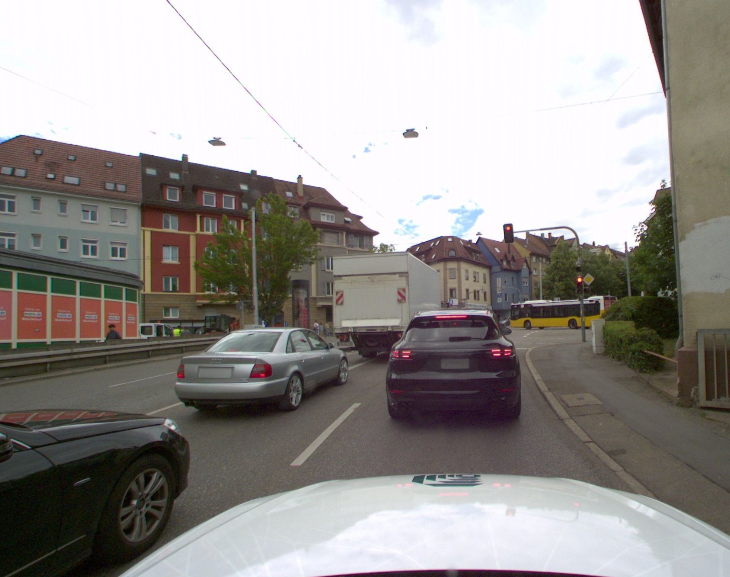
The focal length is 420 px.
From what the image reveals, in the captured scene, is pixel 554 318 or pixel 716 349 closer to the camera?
pixel 716 349

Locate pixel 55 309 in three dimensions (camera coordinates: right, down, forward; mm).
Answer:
(-10546, 826, 16934)

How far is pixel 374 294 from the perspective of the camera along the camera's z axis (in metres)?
13.7

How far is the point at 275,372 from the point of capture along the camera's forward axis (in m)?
6.79

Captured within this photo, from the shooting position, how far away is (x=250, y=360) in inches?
262

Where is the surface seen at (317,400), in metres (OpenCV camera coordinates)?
(-0.79, 2.04, 7.88)

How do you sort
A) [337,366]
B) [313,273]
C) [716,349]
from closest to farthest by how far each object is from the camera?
[716,349] → [337,366] → [313,273]

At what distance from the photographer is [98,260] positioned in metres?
46.4

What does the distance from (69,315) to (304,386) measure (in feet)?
44.8

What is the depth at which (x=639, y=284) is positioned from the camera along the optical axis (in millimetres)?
14938

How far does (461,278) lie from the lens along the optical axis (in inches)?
2679

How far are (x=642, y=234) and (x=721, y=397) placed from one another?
1156 centimetres

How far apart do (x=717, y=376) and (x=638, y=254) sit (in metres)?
12.3

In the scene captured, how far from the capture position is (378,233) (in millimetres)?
60041

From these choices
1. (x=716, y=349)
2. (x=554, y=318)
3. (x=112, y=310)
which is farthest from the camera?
(x=554, y=318)

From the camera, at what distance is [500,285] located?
6089 cm

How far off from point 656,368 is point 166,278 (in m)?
53.2

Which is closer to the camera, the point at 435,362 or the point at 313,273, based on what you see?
the point at 435,362

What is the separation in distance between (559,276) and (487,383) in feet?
200

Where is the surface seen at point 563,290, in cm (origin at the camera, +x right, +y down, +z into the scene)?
(2986, 20, 5866)

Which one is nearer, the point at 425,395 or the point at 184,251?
the point at 425,395

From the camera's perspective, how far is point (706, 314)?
5328 mm

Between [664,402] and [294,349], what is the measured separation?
609cm
